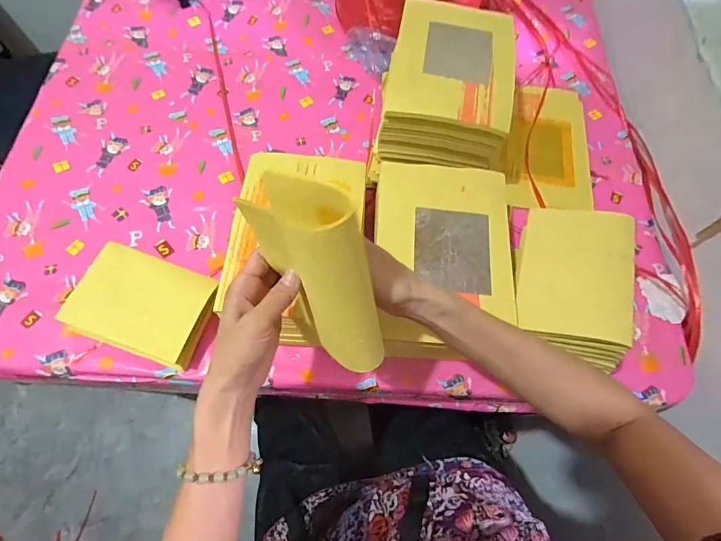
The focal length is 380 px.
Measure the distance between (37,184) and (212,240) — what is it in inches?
11.01

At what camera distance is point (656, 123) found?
2.009 feet

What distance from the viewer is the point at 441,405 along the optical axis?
1.708ft

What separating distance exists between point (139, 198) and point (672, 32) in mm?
871

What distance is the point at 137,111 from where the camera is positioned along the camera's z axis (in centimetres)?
62.3

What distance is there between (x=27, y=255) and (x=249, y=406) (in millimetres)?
427

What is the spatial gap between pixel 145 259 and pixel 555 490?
0.877 m

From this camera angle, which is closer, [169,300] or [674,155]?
[169,300]

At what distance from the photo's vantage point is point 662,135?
0.597 metres

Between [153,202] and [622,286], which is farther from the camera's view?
[153,202]

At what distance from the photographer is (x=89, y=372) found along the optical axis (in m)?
0.463

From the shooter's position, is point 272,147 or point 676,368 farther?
point 272,147

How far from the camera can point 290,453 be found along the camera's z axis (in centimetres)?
61.6

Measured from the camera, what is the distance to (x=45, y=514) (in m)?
0.989

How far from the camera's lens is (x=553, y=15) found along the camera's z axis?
0.781 meters

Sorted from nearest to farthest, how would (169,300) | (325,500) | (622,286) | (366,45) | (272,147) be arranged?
(622,286)
(169,300)
(325,500)
(272,147)
(366,45)

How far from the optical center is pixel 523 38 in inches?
29.51

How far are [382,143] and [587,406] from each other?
1.351 ft

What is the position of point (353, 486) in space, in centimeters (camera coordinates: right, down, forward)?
(-1.0, 32.5, 56.3)

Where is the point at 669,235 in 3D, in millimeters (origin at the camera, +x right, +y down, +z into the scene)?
(453, -51, 567)

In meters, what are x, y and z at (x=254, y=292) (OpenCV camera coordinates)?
(-0.093, 0.020, 0.332)

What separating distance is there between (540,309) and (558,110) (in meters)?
0.403

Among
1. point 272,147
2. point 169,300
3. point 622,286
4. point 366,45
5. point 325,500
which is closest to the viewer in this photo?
point 622,286
